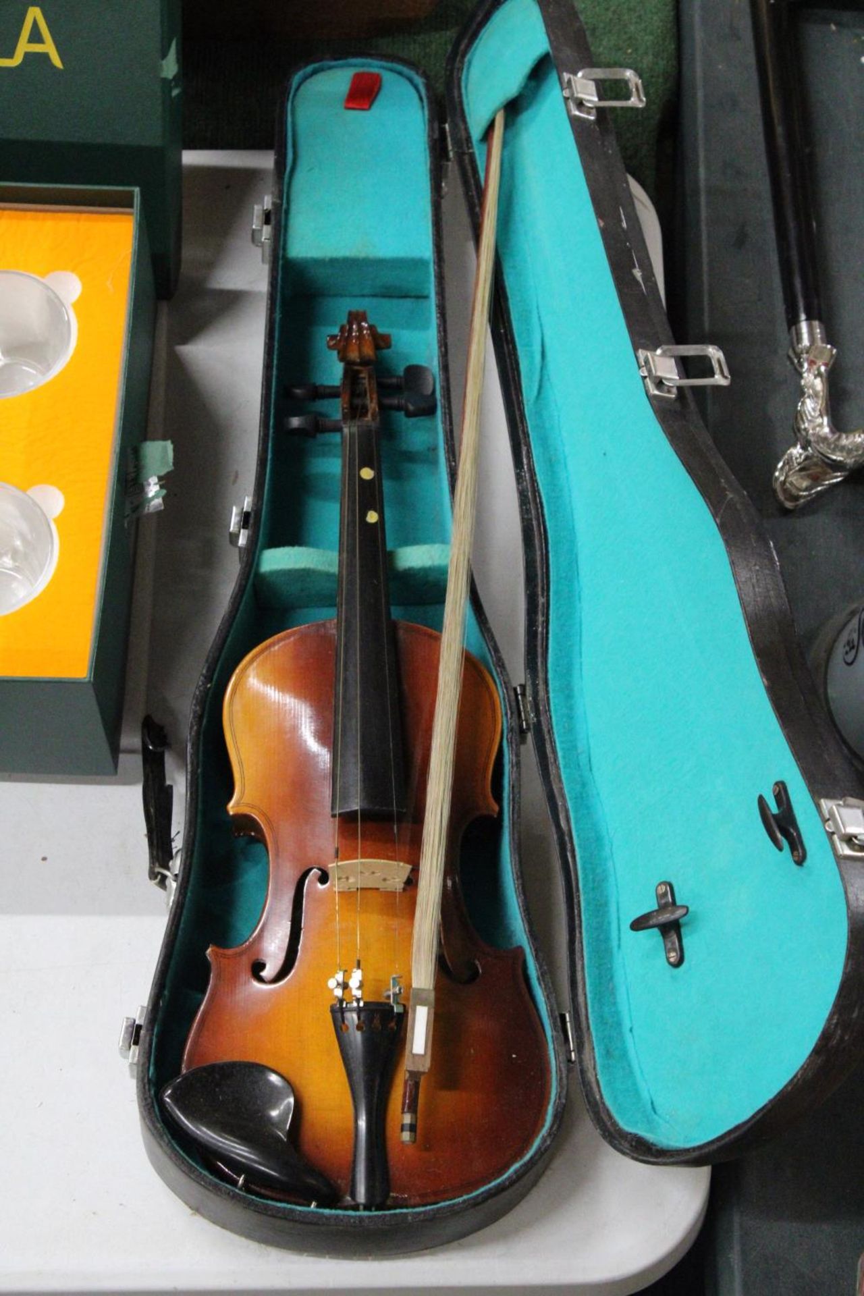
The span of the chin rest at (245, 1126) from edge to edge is 5.6 cm.
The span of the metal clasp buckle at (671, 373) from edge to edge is 3.3 cm.
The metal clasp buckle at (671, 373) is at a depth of 93.7 cm.
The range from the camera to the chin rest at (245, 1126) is 82.5 cm.
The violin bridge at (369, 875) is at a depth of 88.7 cm.
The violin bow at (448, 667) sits 93.6 cm from the camera.
